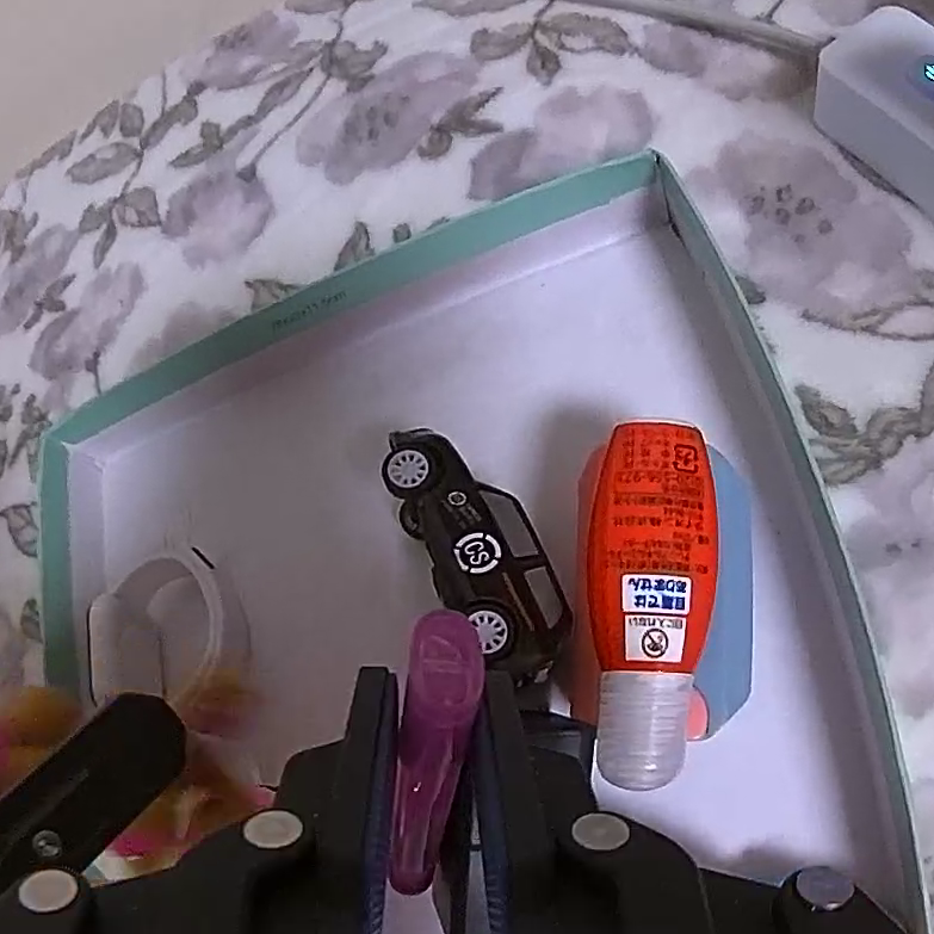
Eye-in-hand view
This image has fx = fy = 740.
Operator: Please estimate the real-world length of the black toy car @ (493, 574), taking its longest visible dimension.
Robot: It's about 0.066 meters long.
Operator: Tell which is farther away: the orange tube @ (651, 548) or the black toy car @ (493, 574).
Robot: I'd go with the black toy car.
Operator: Do you know how wide the black toy car @ (493, 574) is?
Robot: roughly 0.027 meters
